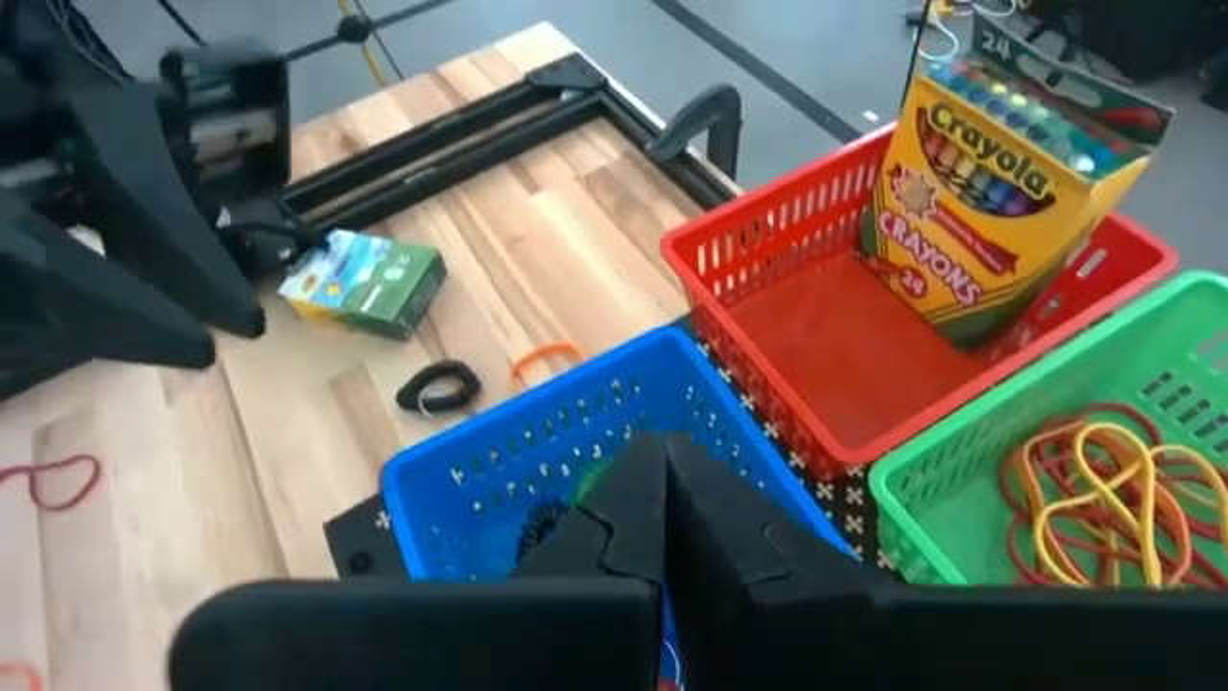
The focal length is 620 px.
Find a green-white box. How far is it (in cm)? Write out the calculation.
Location: (367, 286)
Edge pixels: (297, 263), (432, 298)
Span in the image = √((432 - 297)² + (298 - 263)²) = 139 px
Physical span ≈ 11.2 cm
Depth = focal length × physical span / span in the image = 620 × 11.2 / 139 = 50.0 cm
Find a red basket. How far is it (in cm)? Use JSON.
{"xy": [806, 288], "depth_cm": 29.2}
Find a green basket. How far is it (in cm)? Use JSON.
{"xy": [1075, 482], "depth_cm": 22.0}
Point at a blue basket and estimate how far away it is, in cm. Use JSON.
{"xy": [503, 471], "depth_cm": 22.5}
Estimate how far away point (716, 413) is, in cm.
21.0
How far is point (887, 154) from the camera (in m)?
0.251
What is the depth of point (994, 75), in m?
0.212
